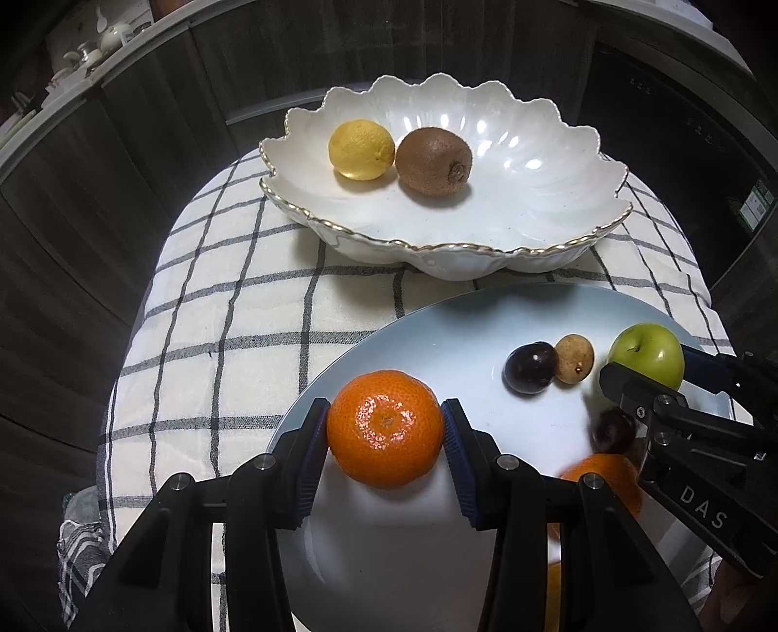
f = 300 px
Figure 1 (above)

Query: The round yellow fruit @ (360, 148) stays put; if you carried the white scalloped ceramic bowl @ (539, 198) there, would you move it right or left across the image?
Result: Left.
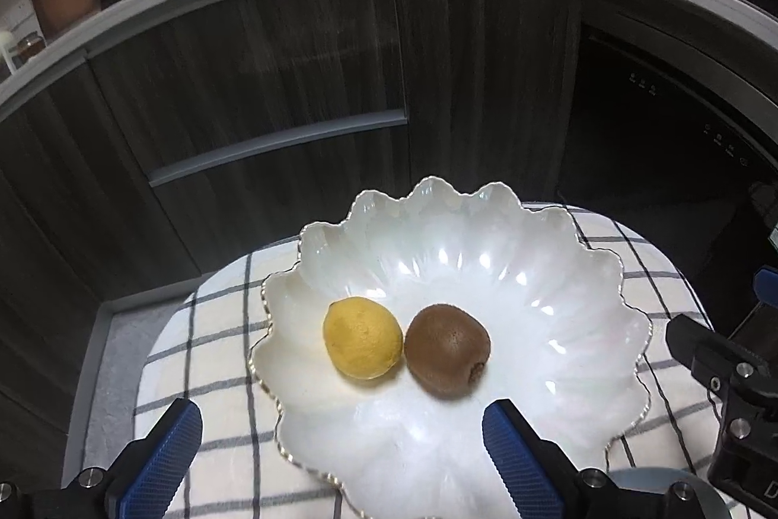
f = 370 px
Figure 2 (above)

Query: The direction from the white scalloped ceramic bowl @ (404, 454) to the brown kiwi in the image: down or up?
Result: Up.
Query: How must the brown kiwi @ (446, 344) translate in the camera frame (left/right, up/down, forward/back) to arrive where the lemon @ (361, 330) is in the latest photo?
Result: Left by 6 cm, up by 1 cm, forward by 2 cm.
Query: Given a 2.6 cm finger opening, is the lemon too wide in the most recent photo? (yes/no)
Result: Yes.
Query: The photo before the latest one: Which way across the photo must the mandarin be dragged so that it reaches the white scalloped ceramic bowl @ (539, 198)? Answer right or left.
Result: Right.
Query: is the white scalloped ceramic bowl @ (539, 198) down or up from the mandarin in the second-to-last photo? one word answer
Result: Up.
